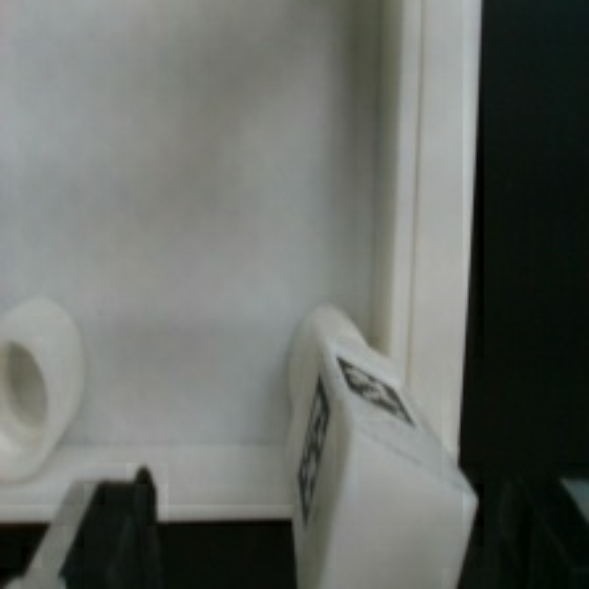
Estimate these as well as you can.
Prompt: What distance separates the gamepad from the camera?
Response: No gamepad visible

Prompt: Estimate, in the real 3D scene, the distance from point (22, 529) to the round socket at pixel (32, 385).
Response: 39 mm

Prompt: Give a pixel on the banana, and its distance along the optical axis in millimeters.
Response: Not visible

Prompt: What's the depth of point (287, 419) in this frame?
Response: 179 mm

Prompt: Is point (466, 387) in front of point (72, 59), as seen from the camera? (yes/no)
Response: No

